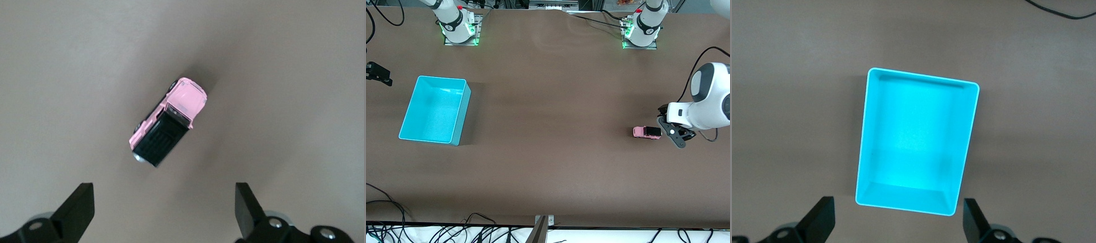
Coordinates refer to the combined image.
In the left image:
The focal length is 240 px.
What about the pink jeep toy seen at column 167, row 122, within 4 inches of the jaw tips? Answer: no
